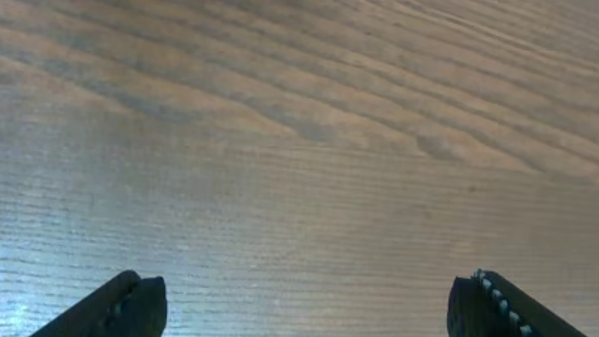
Please report the distance between the lens and point column 431, row 136. Use centimeters.
Answer:
Approx. 30.6 cm.
Looking at this photo, what's the depth of point column 572, row 21? Use centimeters.
Answer:
Approx. 34.5 cm.
Which one is closer to the lens, point column 425, row 60 or point column 195, row 123, in this image?
Answer:
Point column 195, row 123.
Please determine how far apart point column 163, row 230 and point column 292, row 49 are. Use centimeters.
Answer:
Approx. 11.9 cm.
Guess how far point column 292, row 49 is from the lens. Use centimeters.
Answer:
Approx. 26.7 cm.
What's the z-distance of point column 163, row 230 from the camera? Use centimeters.
Answer:
Approx. 25.0 cm.
camera to point column 21, row 270 distance pls
Use centimeters.
Answer:
Approx. 22.9 cm.
